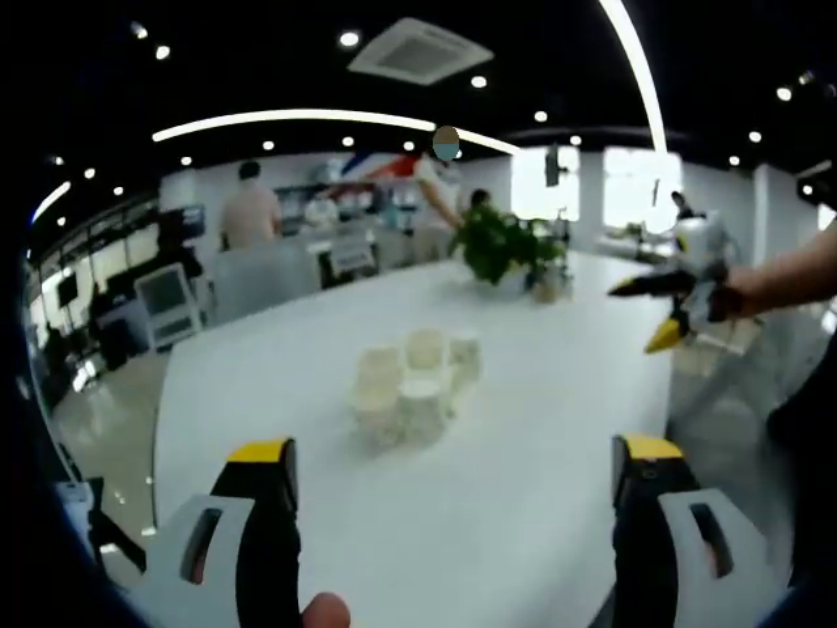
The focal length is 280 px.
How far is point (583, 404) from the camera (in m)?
0.418
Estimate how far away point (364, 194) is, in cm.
487.6
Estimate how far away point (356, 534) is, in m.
0.227
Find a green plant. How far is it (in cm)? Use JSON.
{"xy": [498, 242], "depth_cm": 79.3}
